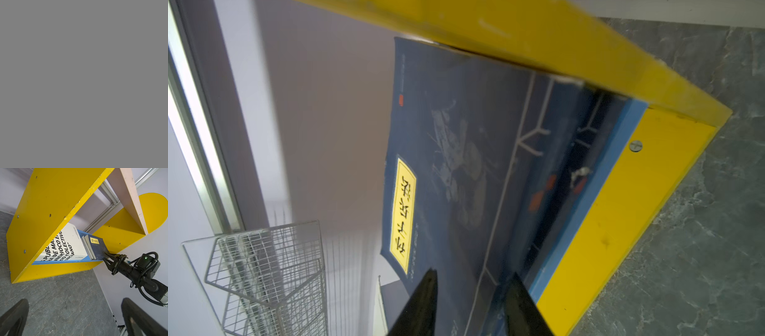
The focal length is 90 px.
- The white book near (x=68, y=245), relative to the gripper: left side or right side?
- left
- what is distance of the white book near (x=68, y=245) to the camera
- 33.6 centimetres
